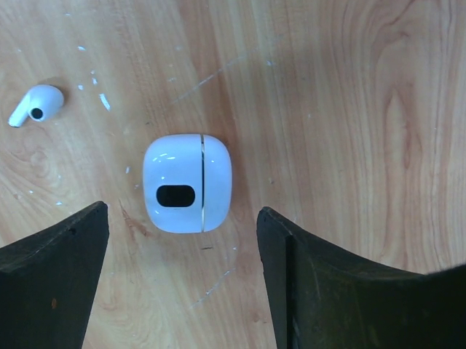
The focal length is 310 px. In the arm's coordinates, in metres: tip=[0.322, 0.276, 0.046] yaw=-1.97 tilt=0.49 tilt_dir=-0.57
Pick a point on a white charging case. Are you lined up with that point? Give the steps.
White charging case: pixel (187, 161)
Where the gripper would land: (181, 204)
Offset right in the image ≈ 0.003 m
Offset up in the image ≈ 0.022 m
Image right, in the arm's axes = (cos(yaw), sin(yaw)) = (cos(-1.97), sin(-1.97)) = (-0.389, -0.921)
Image up, in the arm's axes = (-sin(yaw), cos(yaw)) = (0.921, -0.389)
Move = offset right * image right + offset up * image up = 0.003 * (-0.389, -0.921) + 0.022 * (0.921, -0.389) = (0.019, -0.011) m
Target = tip + move = (0.322, 0.276) + (0.019, -0.011) = (0.341, 0.265) m
Distance to move = sqrt(0.019^2 + (-0.011)^2) = 0.022 m
Lined up (within 0.02 m)? 0.022 >= 0.02, so no
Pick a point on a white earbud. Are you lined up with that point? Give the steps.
White earbud: pixel (41, 102)
Where the gripper would land: (181, 204)
Offset right in the image ≈ -0.062 m
Offset up in the image ≈ 0.050 m
Image right, in the arm's axes = (cos(yaw), sin(yaw)) = (cos(-1.97), sin(-1.97)) = (-0.389, -0.921)
Image up, in the arm's axes = (-sin(yaw), cos(yaw)) = (0.921, -0.389)
Move = offset right * image right + offset up * image up = -0.062 * (-0.389, -0.921) + 0.050 * (0.921, -0.389) = (0.070, 0.038) m
Target = tip + move = (0.322, 0.276) + (0.070, 0.038) = (0.392, 0.314) m
Distance to move = sqrt(0.070^2 + 0.038^2) = 0.080 m
Lined up (within 0.02 m)? 0.080 >= 0.02, so no
